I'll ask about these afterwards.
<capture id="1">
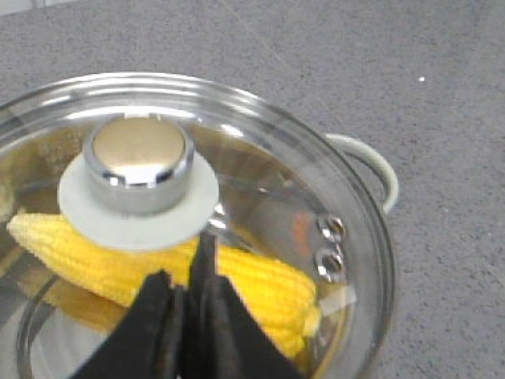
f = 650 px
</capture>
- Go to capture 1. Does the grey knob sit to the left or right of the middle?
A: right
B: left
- B
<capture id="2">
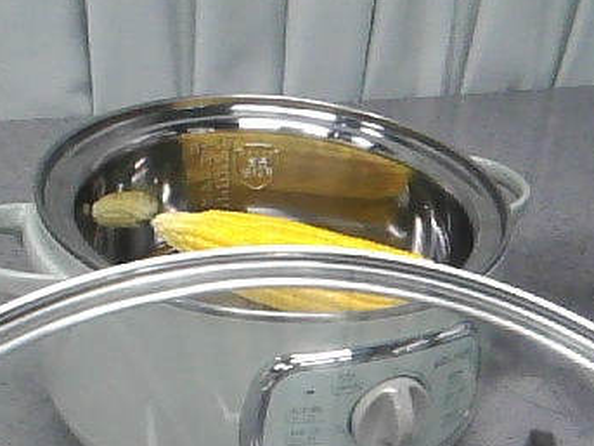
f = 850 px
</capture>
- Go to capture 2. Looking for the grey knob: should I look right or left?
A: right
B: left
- A
